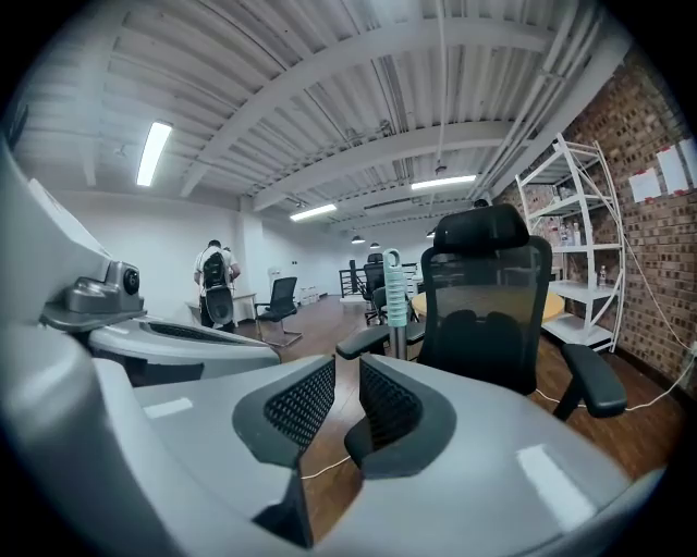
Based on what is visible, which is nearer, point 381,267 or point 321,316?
point 381,267

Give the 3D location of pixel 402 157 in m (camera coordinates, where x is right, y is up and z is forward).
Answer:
(0.807, 1.788, 2.076)

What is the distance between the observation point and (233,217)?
3.088m

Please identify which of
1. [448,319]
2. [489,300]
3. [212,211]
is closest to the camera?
[489,300]

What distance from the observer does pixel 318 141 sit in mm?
2034

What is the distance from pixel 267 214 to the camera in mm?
3909

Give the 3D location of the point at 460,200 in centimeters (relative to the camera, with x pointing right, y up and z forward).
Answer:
(341.4, 231.3, 418.8)

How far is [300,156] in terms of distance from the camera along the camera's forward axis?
7.550ft

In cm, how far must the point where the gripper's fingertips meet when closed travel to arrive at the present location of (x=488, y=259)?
62.1

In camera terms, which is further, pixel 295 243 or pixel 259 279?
pixel 295 243

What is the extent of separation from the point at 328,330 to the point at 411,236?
3976 mm

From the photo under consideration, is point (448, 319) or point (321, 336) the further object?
point (321, 336)

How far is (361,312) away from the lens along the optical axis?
141.53 inches

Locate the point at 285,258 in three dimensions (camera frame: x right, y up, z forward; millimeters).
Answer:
(-1833, 517, 4587)

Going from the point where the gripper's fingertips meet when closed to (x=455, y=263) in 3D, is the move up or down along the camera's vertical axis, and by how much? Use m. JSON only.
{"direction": "up", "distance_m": 0.100}

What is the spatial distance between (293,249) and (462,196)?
530.7 centimetres

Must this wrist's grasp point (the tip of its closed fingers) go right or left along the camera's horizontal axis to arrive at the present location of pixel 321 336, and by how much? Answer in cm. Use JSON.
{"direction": "left", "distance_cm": 41.0}

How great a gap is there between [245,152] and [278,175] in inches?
33.62

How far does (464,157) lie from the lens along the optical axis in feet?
7.694

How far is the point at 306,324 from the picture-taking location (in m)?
3.090

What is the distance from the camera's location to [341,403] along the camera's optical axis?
3.588 feet

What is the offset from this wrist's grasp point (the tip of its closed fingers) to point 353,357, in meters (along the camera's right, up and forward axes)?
(0.019, -0.154, 0.284)

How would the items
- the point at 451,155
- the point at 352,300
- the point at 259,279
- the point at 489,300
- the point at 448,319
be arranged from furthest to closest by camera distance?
the point at 352,300, the point at 259,279, the point at 451,155, the point at 448,319, the point at 489,300

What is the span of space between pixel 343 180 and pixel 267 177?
157.9cm

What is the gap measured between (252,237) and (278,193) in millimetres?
1197

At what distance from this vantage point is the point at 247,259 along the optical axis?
3.280 m

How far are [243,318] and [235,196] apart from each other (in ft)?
9.090
